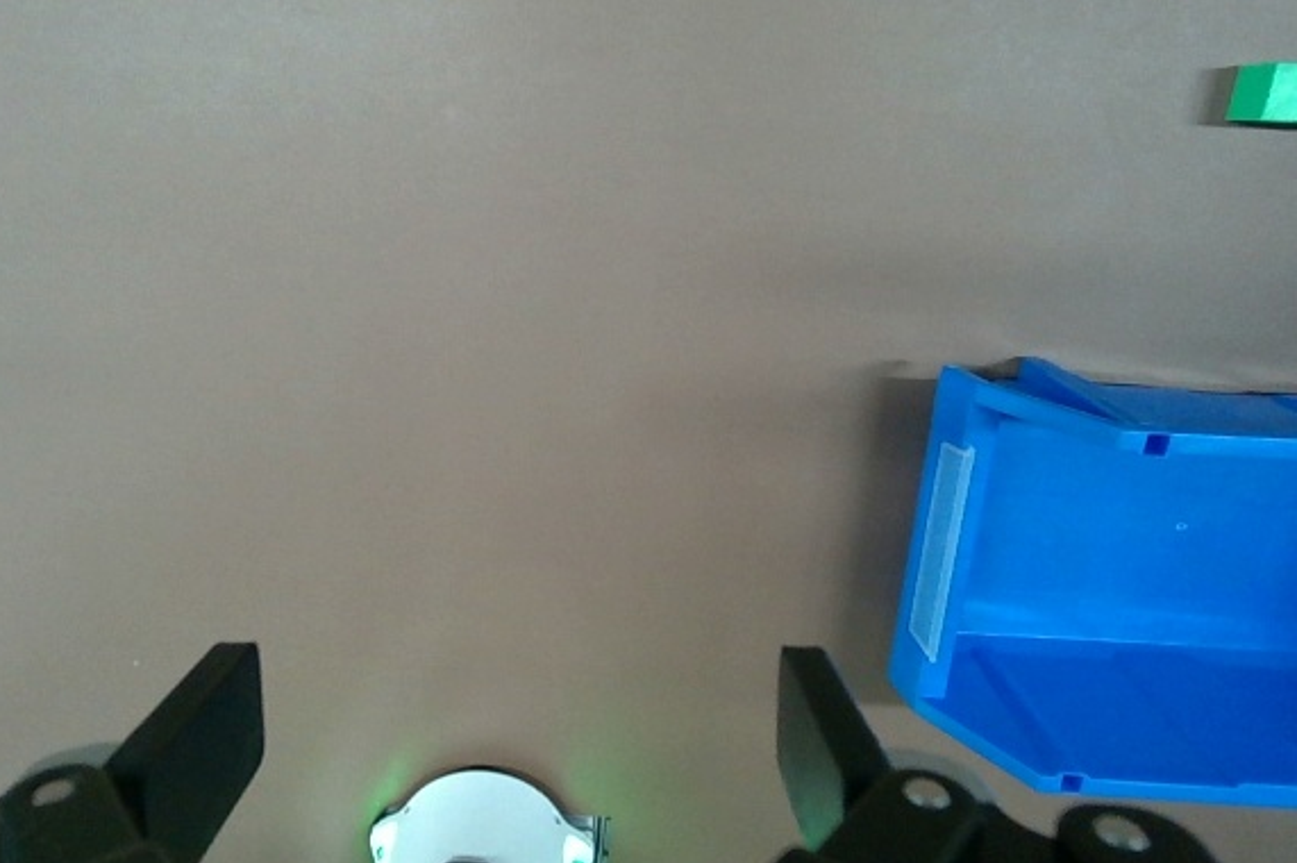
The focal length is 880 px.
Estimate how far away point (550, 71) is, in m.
0.560
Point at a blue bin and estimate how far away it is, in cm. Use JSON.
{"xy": [1098, 632], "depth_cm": 64.8}
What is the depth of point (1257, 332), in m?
0.582
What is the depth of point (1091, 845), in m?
0.094
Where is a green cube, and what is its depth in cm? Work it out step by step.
Pixel: (1264, 94)
Edges: (1261, 64), (1261, 121)
Size in the image = 121 - 64 = 57 px
Physical size: about 3.4 cm
Depth = focal length * physical size / size in the image = 880 * 3.4 / 57 = 52.5 cm
